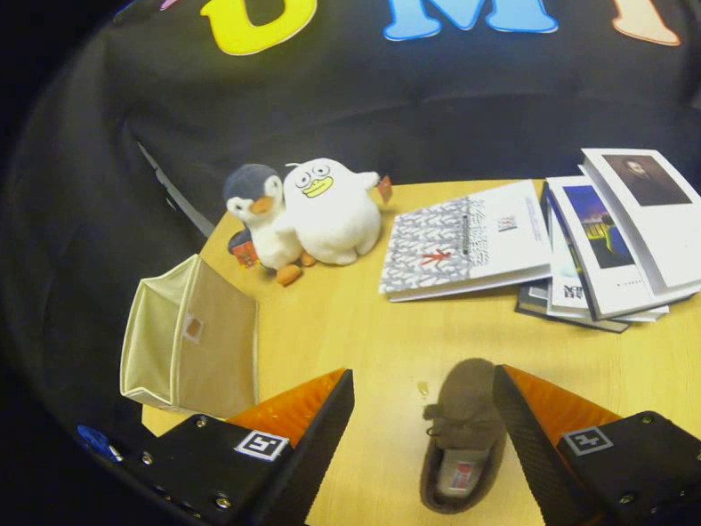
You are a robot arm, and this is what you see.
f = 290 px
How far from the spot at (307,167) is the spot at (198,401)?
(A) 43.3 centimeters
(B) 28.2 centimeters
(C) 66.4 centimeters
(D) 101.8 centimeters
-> (A)
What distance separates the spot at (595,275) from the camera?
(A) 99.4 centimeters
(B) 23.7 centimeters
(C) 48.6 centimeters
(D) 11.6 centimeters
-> (B)
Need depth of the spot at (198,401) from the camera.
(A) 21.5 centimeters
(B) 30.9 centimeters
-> (B)
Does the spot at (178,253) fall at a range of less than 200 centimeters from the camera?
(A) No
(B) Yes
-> (B)
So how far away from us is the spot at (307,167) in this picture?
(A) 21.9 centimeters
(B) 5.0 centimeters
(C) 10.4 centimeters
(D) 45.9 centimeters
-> (D)
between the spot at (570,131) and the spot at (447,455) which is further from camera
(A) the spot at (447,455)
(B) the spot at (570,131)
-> (B)
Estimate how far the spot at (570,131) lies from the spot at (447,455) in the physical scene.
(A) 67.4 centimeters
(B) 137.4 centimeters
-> (A)
